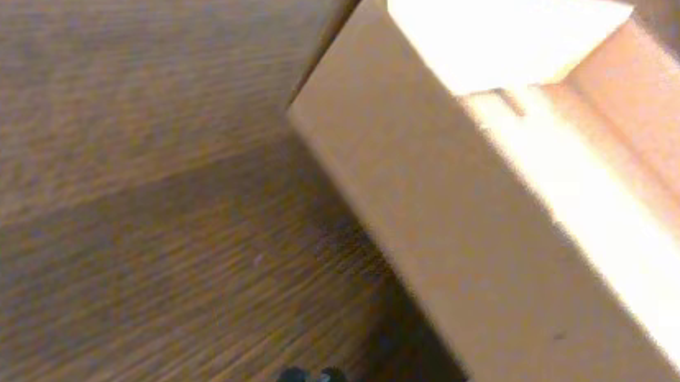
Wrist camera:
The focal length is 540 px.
<question>How much distance separates the camera from the spot at (x=122, y=248)?
A. 13.2 cm
B. 21.5 cm</question>
<answer>A</answer>
<question>What's the camera depth reading for the spot at (x=242, y=43)?
A. 7.8 cm
B. 17.1 cm</question>
<answer>B</answer>
<question>Where along the depth axis is the spot at (x=380, y=263), counting from the camera?
A. 10.6 cm
B. 20.4 cm</question>
<answer>B</answer>
